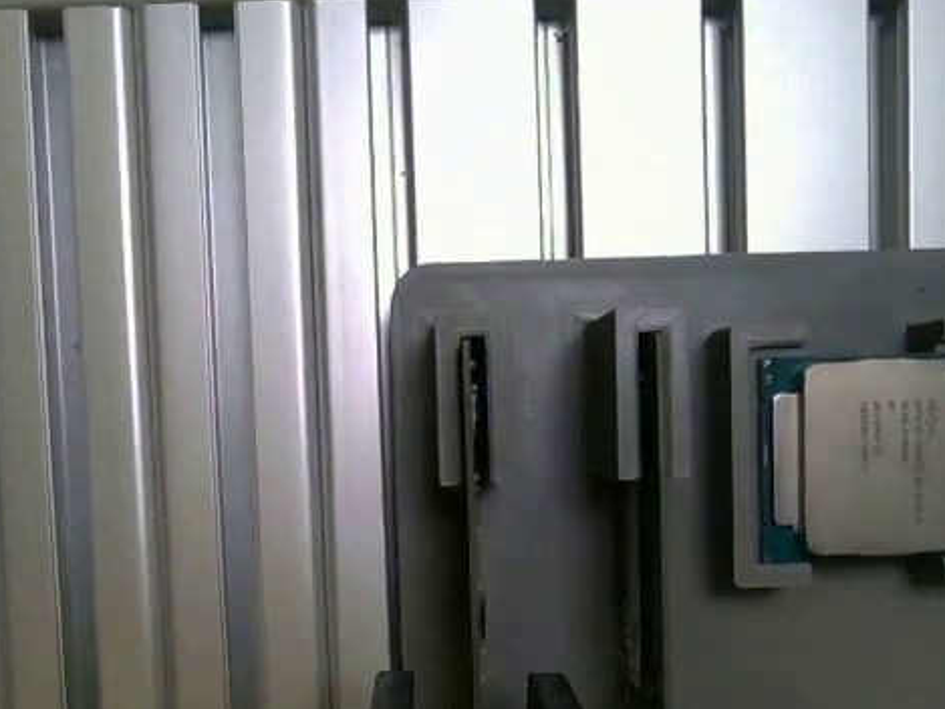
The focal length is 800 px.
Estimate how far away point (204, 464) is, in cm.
19.2
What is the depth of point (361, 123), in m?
0.19
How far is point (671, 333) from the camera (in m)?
0.16
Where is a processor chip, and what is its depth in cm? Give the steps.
Location: (885, 426)
Edge pixels: (887, 359), (887, 554)
Apparent size = 554 − 359 = 195 px
Actual size ≈ 4.2 cm
Depth = focal length × actual size ÷ apparent size = 800 × 4.2 ÷ 195 = 17.2 cm
